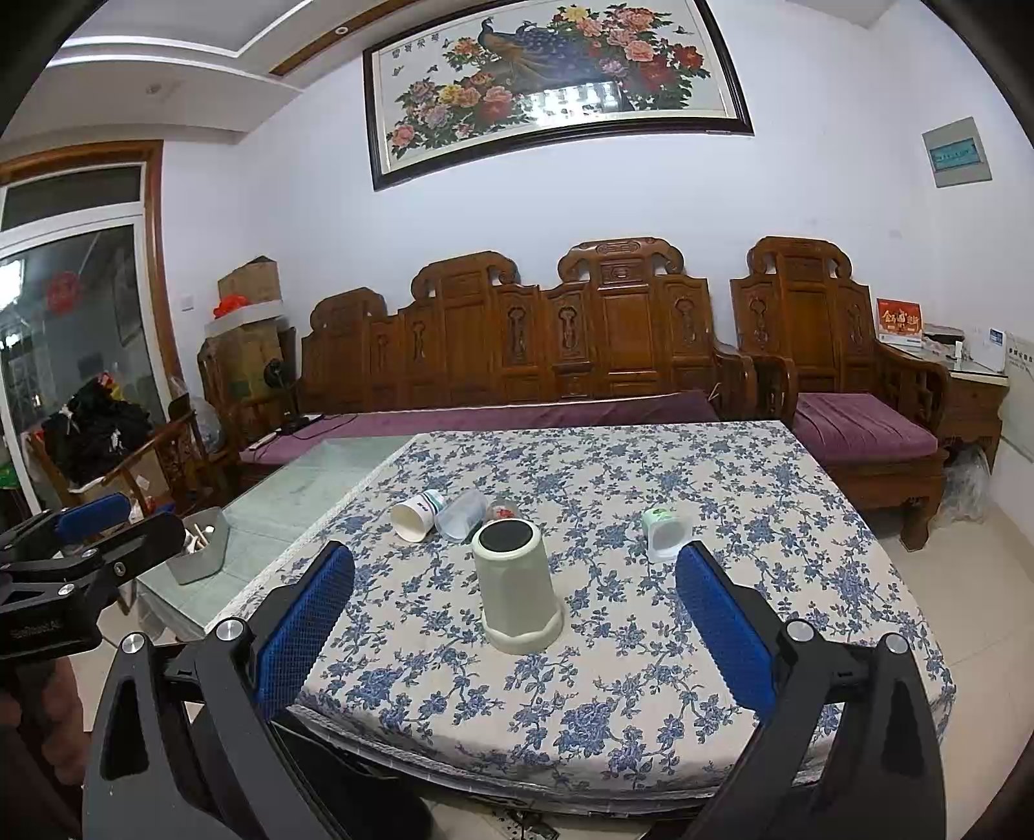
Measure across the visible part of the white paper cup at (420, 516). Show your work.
Real size ≈ 9.5 cm
Edges: (393, 529), (444, 506)
Size in pixels = √((444 − 393)² + (529 − 506)²) = 56 px
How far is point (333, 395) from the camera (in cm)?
202.7
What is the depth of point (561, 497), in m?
0.69
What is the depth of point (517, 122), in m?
1.37
